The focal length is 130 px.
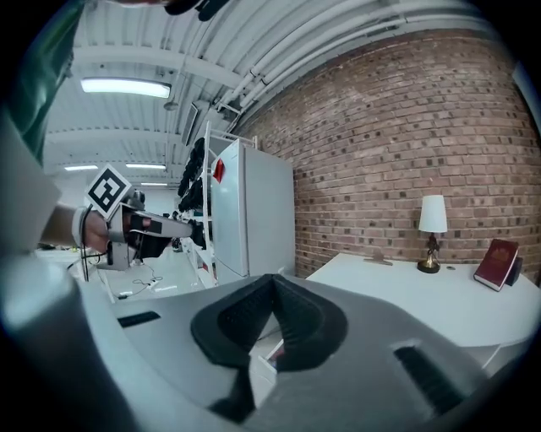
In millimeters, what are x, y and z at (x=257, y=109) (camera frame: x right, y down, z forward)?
(-232, -1489, 1560)

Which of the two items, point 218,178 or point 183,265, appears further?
point 183,265

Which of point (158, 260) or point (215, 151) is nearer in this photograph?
point (215, 151)

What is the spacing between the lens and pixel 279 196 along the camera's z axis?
95.8 cm

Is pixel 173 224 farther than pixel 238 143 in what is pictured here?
No

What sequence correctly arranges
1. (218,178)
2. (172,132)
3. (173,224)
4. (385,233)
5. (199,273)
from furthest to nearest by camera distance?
(172,132)
(199,273)
(218,178)
(385,233)
(173,224)

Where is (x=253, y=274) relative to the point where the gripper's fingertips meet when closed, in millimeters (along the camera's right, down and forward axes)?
(-123, 360, 664)

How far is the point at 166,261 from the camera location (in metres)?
2.288

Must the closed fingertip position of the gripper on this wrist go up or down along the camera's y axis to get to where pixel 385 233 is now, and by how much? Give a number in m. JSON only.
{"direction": "down", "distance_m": 0.087}

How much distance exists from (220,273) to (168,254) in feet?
9.943

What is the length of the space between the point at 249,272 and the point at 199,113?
7.545 ft

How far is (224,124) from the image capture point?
6.040 feet

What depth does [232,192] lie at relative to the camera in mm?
758

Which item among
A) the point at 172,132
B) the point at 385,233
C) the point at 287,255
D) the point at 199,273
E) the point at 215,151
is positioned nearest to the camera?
the point at 385,233

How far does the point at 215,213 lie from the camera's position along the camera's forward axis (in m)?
0.971

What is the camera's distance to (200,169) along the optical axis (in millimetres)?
1370

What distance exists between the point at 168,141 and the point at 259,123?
2.453m

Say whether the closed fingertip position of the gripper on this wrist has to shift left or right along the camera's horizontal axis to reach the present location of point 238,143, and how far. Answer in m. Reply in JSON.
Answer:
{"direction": "left", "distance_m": 0.201}

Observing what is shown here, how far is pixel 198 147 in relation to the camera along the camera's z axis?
3.391 ft

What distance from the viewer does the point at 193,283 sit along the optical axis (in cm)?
164.1

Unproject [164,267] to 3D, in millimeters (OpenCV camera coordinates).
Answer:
(-2250, 1160, 2035)

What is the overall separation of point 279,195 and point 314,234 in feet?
1.442

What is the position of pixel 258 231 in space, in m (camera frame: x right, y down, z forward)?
(-0.097, 0.132, 0.807)

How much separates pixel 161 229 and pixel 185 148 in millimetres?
4041

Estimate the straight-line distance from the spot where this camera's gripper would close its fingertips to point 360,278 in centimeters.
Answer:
64.8

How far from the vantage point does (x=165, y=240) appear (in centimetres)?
20.0

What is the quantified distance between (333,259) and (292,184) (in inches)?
26.61
